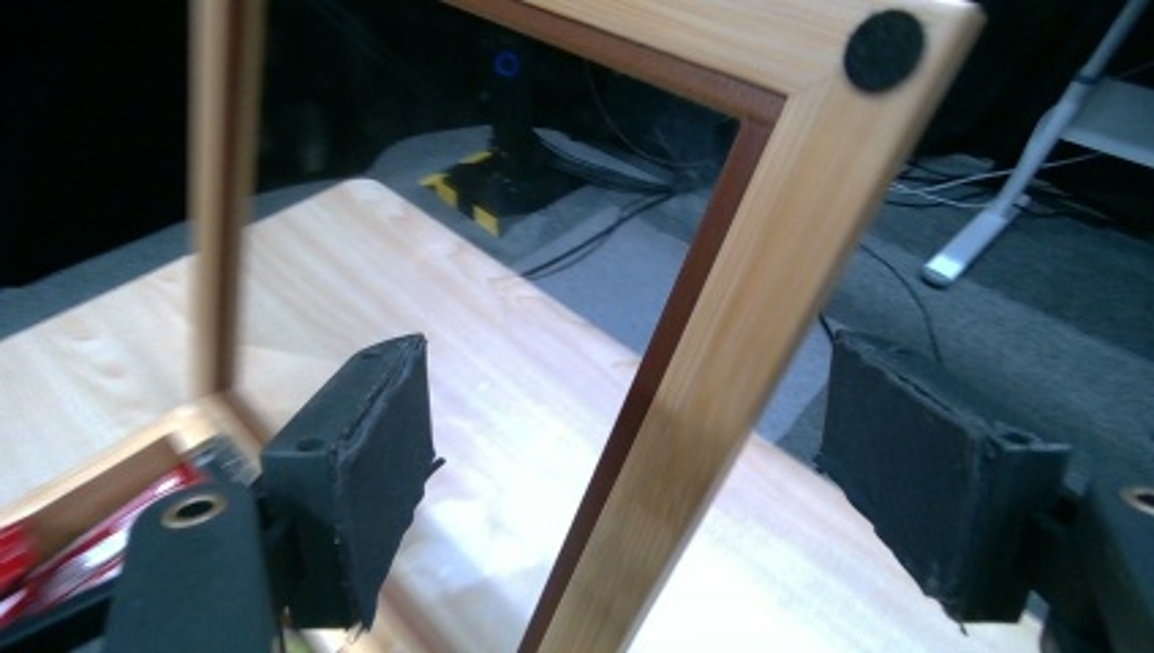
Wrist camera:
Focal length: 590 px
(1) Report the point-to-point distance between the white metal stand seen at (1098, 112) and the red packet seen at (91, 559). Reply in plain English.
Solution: The red packet seen at (91, 559) lies at a distance from the white metal stand seen at (1098, 112) of about 1851 mm.
